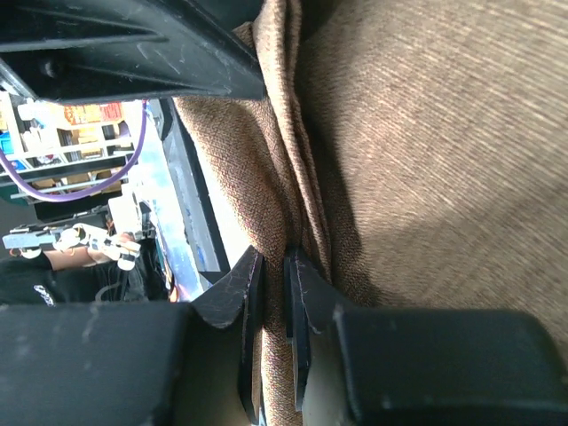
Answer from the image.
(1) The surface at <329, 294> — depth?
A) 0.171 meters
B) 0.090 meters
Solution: B
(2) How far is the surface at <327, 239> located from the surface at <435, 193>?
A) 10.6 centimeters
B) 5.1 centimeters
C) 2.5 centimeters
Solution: B
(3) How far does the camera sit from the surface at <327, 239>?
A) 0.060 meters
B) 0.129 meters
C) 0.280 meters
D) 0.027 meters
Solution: B
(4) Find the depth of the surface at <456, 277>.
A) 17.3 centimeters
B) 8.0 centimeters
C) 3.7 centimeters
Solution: B
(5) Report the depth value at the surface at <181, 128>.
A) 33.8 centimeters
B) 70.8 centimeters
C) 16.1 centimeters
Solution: A
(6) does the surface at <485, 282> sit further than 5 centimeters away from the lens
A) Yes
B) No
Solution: A
